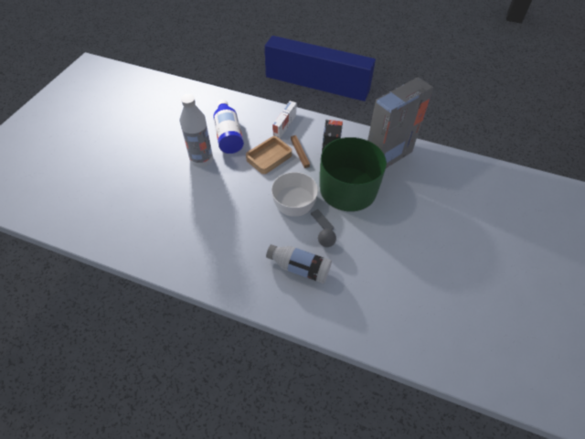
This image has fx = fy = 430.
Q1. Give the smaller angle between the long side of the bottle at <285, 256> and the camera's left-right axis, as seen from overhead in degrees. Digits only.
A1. 22

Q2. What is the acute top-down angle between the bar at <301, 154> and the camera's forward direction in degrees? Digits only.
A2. 19

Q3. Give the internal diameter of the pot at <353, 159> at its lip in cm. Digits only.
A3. 14.1

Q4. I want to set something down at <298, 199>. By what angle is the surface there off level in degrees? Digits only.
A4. 0

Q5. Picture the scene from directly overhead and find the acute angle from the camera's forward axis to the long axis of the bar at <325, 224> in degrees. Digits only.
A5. 34

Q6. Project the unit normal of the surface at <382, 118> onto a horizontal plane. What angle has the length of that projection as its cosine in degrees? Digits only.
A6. 0

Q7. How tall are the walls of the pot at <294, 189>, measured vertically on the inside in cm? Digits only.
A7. 4.1

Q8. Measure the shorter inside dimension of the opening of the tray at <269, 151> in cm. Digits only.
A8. 6.2

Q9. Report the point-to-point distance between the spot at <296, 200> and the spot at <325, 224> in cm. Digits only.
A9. 9.6

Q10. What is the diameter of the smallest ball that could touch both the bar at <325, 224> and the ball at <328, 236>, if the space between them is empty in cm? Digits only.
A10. 0.9

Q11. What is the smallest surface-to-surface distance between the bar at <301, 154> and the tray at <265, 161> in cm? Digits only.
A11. 1.4

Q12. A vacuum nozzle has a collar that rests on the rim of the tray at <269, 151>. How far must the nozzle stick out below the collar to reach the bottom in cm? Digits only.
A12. 1.5

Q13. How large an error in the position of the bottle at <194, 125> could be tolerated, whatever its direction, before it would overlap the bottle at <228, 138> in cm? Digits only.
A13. 1.7

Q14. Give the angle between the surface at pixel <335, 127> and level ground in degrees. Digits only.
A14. 0

